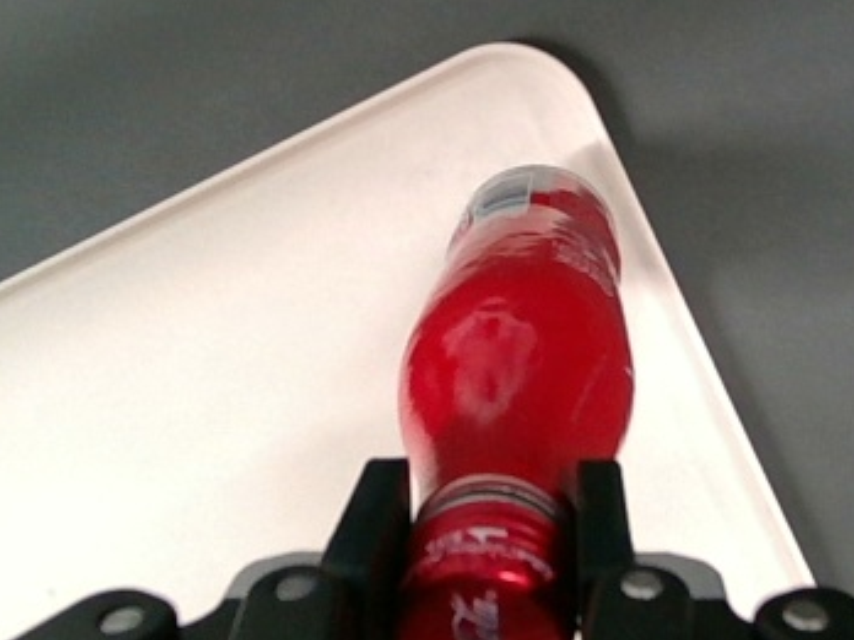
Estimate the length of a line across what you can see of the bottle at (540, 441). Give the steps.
Physical size ≈ 4.0 cm
Opposite edges: (403, 440), (621, 442)
Apparent size = √((621 − 403)² + (442 − 440)²) = 218 px
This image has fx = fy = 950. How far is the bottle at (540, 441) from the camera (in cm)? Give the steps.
Distance = focal length × physical size / apparent size = 950 × 4.0 / 218 = 17.4 cm
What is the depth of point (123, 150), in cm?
35.7
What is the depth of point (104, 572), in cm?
38.6
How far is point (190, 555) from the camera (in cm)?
38.0
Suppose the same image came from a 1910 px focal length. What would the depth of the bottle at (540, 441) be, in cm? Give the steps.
Distance = focal length × physical size / apparent size = 1910 × 4.0 / 218 = 35.0 cm
